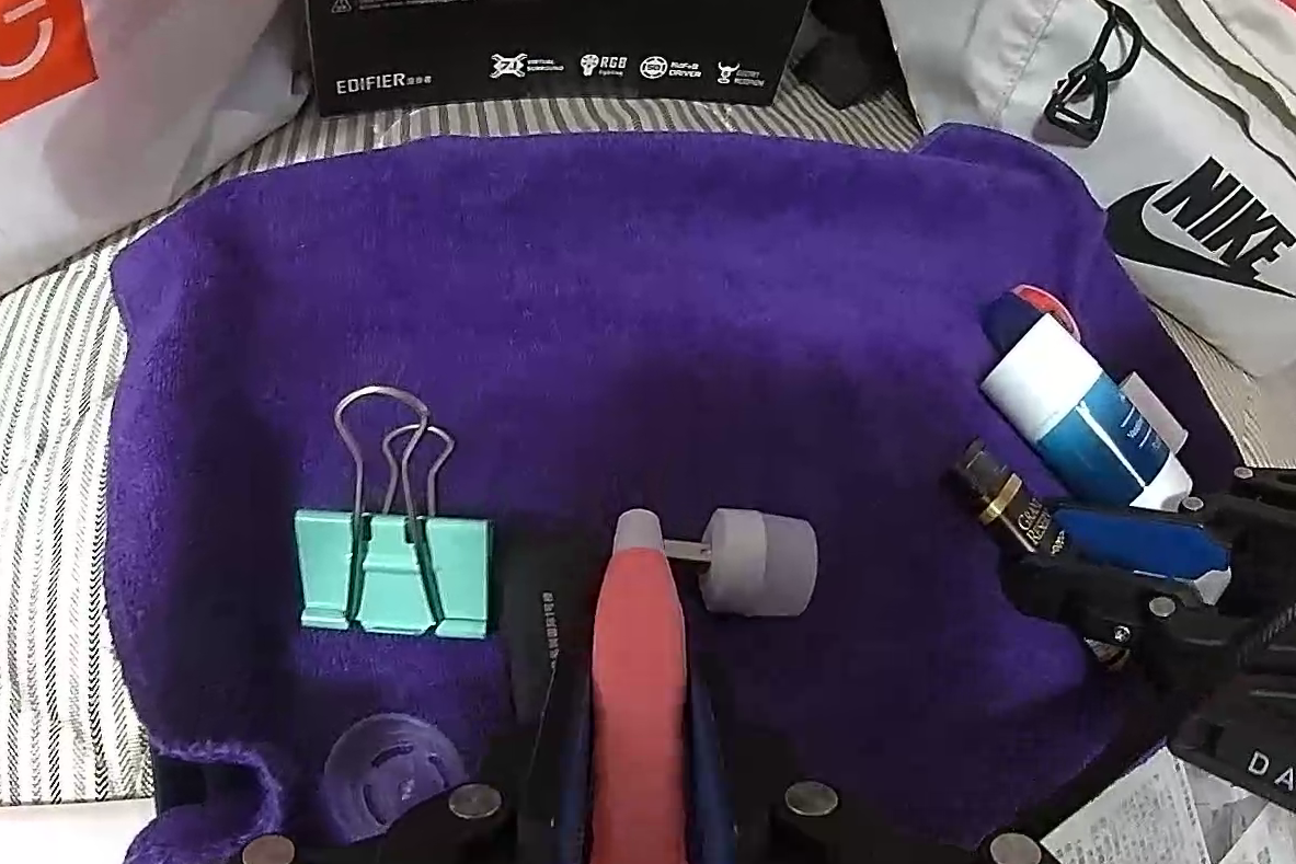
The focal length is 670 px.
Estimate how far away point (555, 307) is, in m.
0.187
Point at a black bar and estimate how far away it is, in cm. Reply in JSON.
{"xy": [534, 614], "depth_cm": 13.5}
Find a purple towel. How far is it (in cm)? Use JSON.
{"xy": [648, 309], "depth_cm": 19.2}
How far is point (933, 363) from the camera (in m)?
0.206
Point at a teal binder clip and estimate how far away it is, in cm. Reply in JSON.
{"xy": [394, 571], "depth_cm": 13.1}
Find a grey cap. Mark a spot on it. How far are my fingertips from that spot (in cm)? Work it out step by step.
Where the fingertips would meet: at (637, 674), depth ≈ 13.1 cm
Grey cap: at (757, 562), depth ≈ 13.7 cm
Ahead = object depth - fingertip depth = 13.7 - 13.1 = 0.6 cm
Right of the fingertips ≈ 2.5 cm
Down from the fingertips ≈ -2.2 cm
Distance = √(ahead² + right² + down²) = √(0.6² + 2.5² + (-2.2)²) = 3.4 cm
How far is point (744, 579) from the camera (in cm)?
13.7
